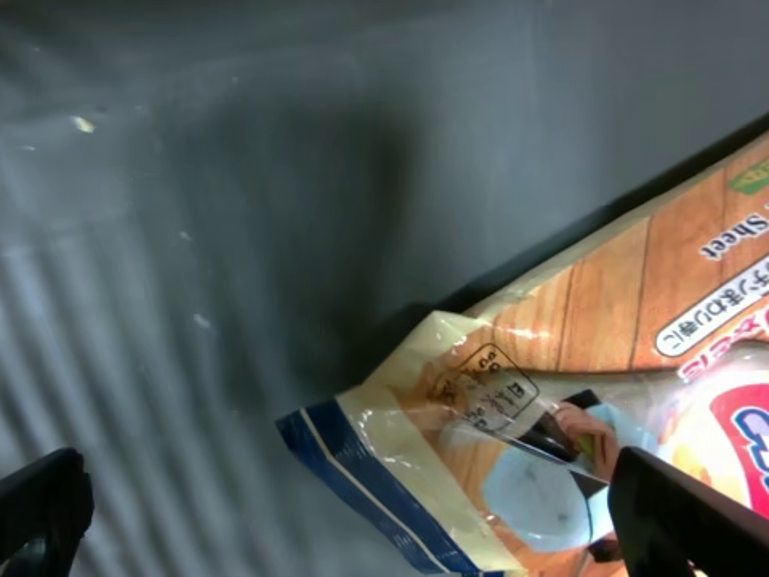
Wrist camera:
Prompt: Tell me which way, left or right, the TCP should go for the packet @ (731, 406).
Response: Right.

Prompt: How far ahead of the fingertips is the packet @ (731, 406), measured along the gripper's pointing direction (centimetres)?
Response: 2.2 cm.

